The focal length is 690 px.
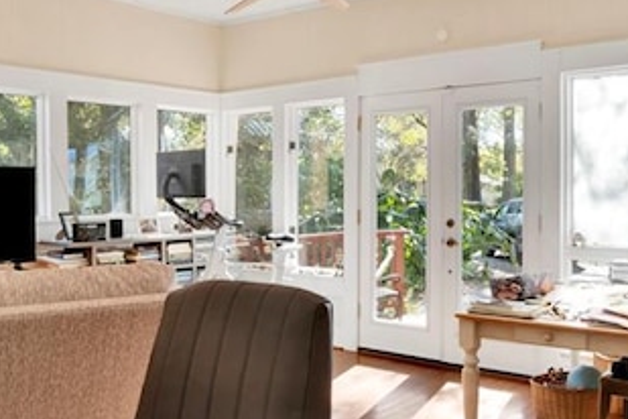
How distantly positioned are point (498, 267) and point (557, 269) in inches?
18.6

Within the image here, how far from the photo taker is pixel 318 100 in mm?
5939

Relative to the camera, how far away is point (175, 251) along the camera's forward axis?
6063mm

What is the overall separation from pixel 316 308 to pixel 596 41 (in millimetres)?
3696

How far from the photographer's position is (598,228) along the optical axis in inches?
175

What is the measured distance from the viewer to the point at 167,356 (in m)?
1.62

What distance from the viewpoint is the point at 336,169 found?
19.3 feet

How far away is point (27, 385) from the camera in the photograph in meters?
2.43

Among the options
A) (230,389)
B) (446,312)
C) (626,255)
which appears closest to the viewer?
(230,389)

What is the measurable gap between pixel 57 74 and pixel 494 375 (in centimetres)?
403

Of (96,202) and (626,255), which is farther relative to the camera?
(96,202)

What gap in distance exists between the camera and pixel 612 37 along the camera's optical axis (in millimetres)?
4276

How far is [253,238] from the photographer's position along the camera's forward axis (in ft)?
21.5

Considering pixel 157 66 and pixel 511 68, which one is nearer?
pixel 511 68

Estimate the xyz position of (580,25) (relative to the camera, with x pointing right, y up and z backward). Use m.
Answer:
(1.78, 1.23, -4.42)

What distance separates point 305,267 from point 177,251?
43.8 inches

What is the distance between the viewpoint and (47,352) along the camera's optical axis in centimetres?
244

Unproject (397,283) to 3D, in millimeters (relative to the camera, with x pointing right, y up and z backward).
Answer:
(682, -595, -5492)

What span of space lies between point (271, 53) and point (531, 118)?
8.71 feet

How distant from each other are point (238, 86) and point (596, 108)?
135 inches

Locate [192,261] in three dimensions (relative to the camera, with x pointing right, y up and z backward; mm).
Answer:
(-1050, -454, -6185)

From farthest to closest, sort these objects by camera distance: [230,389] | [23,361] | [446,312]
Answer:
[446,312] → [23,361] → [230,389]

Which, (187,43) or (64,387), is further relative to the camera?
(187,43)
